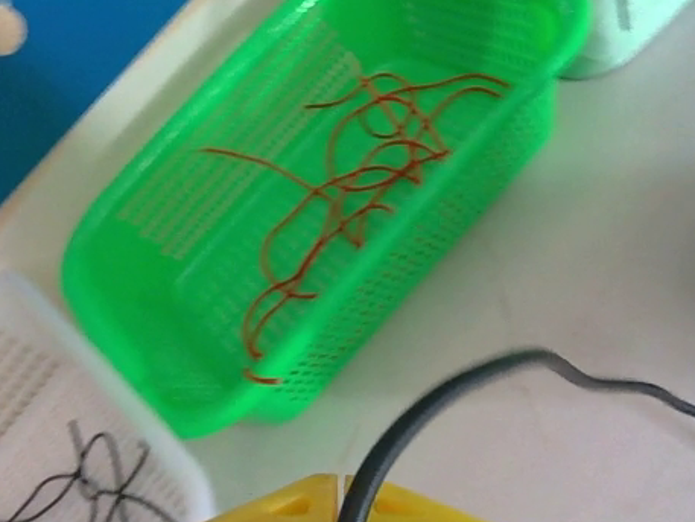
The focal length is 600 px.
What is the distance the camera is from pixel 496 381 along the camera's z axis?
35.2 centimetres

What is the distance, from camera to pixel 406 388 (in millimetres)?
376

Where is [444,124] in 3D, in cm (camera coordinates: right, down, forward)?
(7.7, -10.8, 47.9)

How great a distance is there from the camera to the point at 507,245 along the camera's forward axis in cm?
39.8

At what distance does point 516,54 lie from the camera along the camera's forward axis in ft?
1.408

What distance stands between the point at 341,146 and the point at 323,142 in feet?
0.074

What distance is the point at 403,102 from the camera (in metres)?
0.512

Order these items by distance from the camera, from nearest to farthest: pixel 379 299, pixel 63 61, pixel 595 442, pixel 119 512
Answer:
pixel 595 442, pixel 379 299, pixel 119 512, pixel 63 61

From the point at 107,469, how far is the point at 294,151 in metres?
0.304

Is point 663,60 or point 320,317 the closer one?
point 320,317

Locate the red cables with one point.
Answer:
(355,172)

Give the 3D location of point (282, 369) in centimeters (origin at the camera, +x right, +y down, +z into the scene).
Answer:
(-3.4, 5.6, 30.9)

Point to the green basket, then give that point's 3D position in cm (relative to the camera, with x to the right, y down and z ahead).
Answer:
[134, 250], at (-17.7, -0.9, 49.3)

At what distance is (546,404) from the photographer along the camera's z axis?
0.332 m

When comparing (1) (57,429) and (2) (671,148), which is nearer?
(2) (671,148)

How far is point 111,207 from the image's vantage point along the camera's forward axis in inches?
18.80

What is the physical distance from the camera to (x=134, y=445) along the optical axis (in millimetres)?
443

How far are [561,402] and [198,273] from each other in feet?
1.044

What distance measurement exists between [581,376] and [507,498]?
0.076 m
